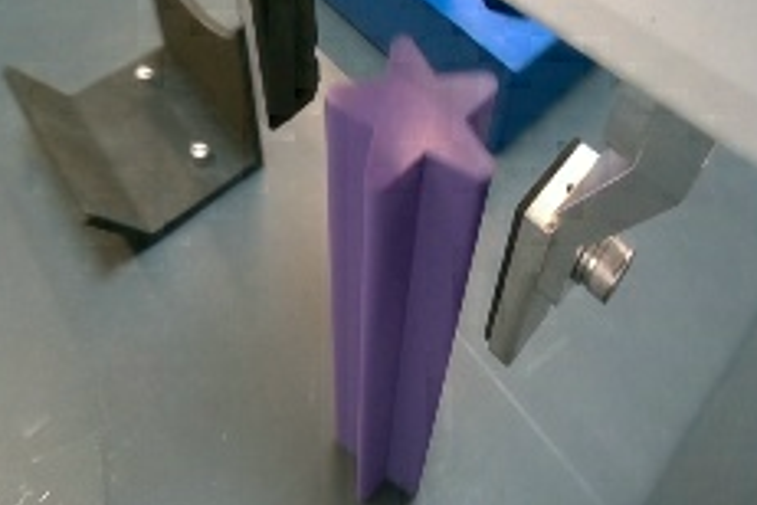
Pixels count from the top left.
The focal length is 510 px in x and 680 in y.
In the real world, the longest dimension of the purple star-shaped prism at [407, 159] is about 15 centimetres.
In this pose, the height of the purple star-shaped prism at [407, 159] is 15 centimetres.
